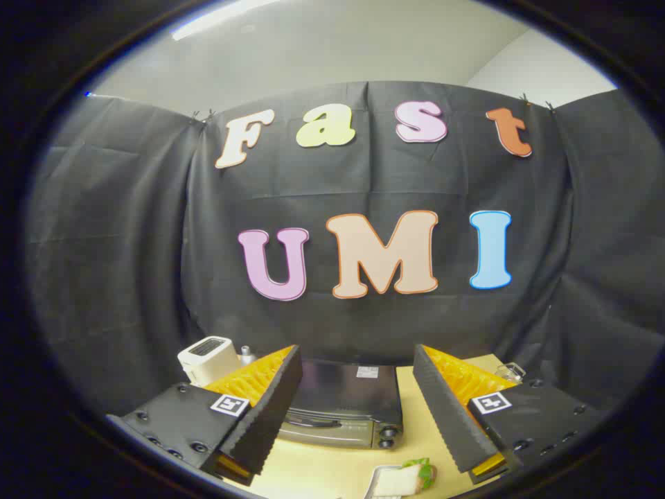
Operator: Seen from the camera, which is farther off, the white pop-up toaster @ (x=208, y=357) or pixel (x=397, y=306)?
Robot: pixel (x=397, y=306)
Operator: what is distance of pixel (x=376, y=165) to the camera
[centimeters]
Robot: 73.8
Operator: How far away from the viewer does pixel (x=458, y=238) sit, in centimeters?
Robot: 68.2
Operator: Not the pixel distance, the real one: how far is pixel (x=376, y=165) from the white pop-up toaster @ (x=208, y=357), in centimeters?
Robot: 91.2
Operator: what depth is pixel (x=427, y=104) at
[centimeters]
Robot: 69.1
